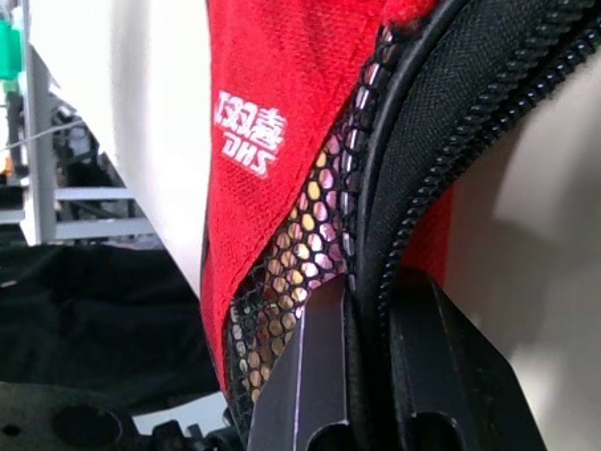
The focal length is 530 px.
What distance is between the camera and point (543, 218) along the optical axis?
3.59 inches

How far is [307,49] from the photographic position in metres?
0.115

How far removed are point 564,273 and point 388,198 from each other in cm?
3.8

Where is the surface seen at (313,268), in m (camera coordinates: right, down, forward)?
(0.003, 0.009, 0.103)

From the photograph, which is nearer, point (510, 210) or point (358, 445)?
point (358, 445)

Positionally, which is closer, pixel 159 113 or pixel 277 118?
pixel 277 118

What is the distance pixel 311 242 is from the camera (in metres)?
0.104

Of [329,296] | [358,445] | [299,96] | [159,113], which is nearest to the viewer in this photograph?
[358,445]

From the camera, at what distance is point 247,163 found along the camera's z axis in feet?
0.421

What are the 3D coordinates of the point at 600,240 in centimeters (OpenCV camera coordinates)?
(5.0, 0.2, 8.5)

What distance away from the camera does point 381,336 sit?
8.1cm

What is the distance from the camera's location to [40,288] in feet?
2.818

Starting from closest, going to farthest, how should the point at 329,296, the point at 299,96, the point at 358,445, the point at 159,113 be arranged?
the point at 358,445, the point at 329,296, the point at 299,96, the point at 159,113

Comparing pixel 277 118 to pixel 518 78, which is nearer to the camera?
pixel 518 78

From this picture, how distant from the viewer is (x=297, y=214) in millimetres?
106

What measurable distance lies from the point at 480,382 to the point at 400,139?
0.034 meters

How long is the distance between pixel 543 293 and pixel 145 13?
26.2 cm

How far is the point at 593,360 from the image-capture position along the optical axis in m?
0.086

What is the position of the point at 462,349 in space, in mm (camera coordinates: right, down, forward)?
(22, 17, 69)

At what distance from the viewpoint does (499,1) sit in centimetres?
6.2

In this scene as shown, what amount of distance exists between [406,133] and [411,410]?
0.037m
